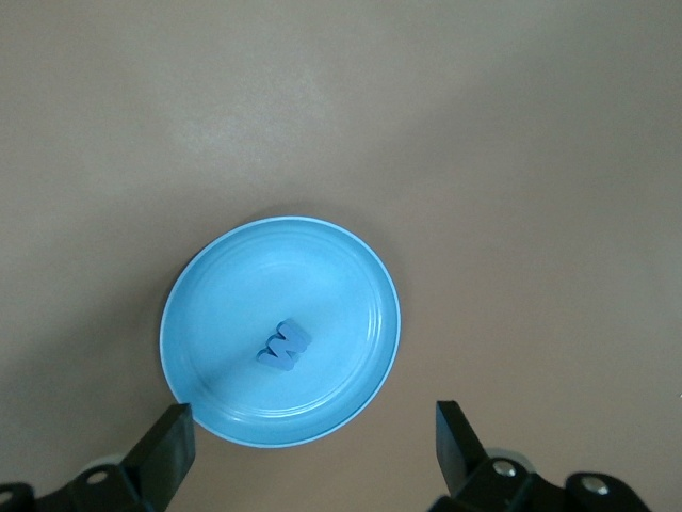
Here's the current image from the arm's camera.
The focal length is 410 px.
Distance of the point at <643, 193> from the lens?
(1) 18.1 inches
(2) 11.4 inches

(1)

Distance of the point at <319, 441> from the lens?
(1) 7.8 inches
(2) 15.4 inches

(2)

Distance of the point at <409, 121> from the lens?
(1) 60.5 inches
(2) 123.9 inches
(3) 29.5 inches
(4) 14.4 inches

(4)

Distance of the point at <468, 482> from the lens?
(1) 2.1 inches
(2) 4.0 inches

(2)

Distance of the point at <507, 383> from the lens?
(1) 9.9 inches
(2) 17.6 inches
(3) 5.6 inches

(2)

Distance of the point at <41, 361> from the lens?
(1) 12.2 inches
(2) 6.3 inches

(1)

